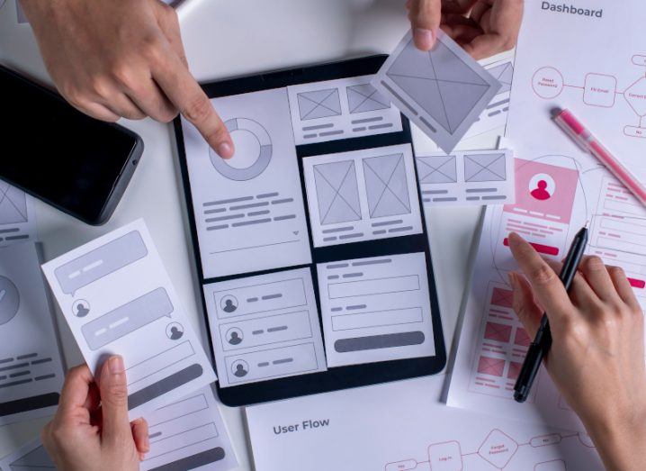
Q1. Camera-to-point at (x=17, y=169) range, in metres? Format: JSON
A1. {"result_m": 0.699}

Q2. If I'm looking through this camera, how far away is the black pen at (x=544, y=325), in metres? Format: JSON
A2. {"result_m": 0.679}

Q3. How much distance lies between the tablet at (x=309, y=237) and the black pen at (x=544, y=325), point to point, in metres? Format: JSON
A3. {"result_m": 0.184}

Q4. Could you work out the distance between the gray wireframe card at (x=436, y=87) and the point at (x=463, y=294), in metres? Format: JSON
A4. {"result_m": 0.156}

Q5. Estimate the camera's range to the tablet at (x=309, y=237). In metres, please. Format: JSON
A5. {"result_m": 0.700}

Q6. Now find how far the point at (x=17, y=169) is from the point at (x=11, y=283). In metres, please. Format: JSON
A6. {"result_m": 0.085}

